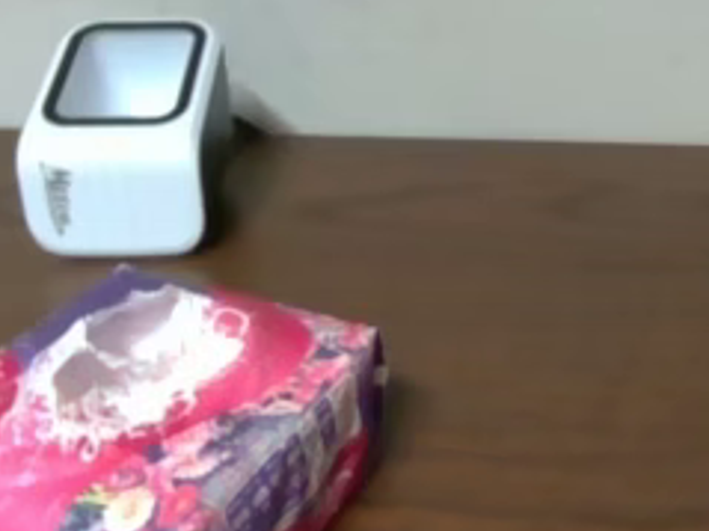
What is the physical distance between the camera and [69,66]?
521 mm

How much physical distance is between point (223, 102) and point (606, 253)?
0.227 m

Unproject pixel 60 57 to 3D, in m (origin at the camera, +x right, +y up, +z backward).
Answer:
(-0.146, 0.105, -0.522)

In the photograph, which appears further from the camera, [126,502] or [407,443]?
[407,443]

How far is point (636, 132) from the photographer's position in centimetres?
59.2

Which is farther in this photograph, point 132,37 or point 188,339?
point 132,37

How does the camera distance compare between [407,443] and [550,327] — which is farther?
[550,327]

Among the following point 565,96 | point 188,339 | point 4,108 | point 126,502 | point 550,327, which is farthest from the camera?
point 4,108

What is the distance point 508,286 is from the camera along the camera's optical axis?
0.456 meters

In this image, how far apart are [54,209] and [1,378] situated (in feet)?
0.631

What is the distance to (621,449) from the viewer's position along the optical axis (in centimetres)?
34.7

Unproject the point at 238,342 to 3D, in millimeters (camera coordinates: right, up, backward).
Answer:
(-36, -25, -318)

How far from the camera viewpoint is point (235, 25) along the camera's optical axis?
0.603 metres

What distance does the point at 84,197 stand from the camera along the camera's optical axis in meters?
0.483

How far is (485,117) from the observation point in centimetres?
60.4

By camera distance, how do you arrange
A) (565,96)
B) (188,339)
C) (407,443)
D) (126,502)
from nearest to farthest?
(126,502), (188,339), (407,443), (565,96)

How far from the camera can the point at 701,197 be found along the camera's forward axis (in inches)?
20.53

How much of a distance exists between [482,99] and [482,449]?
300 millimetres

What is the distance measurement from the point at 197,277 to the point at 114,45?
5.35 inches

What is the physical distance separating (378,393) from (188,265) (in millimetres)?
193

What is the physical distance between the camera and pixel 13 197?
58.1cm

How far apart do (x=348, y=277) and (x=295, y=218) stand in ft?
0.239

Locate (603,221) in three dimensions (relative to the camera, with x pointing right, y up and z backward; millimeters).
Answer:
(134, 24, -504)
